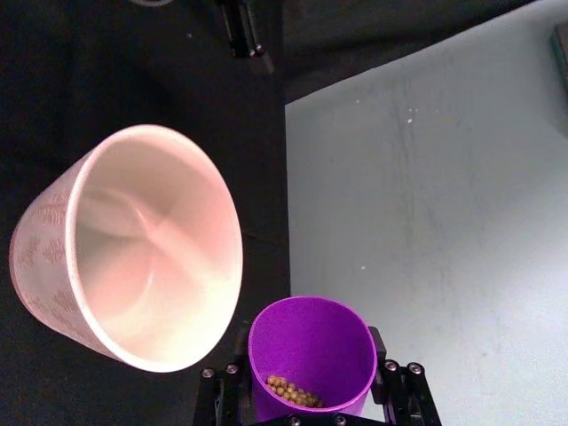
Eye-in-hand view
distant one of the cup at (311, 351), the spot at (387, 382): The cup at (311, 351)
